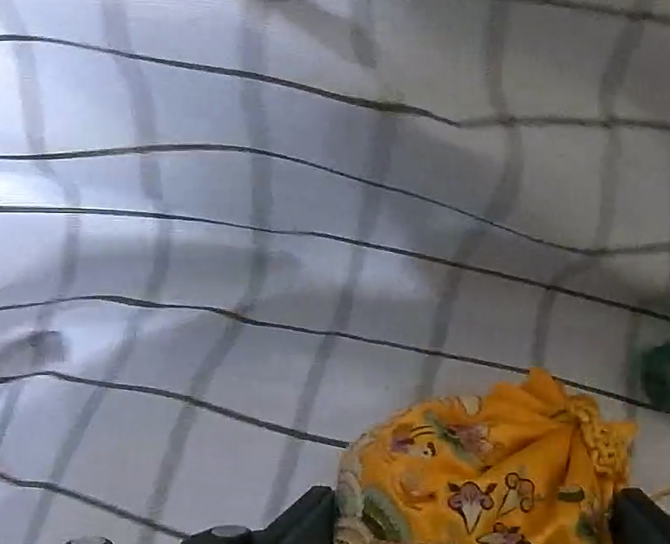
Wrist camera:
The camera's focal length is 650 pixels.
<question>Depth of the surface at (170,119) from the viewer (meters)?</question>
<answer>It's roughly 0.167 meters from the lens.</answer>
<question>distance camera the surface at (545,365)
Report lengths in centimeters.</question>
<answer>Close to 20.1 centimeters.</answer>
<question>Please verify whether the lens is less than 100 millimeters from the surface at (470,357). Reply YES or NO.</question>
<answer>NO</answer>
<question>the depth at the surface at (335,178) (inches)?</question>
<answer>Depth: 7.1 inches.</answer>
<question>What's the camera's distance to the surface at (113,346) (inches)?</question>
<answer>Roughly 8.0 inches from the viewpoint.</answer>
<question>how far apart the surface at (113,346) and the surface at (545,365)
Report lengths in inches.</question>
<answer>The distance is about 5.6 inches.</answer>
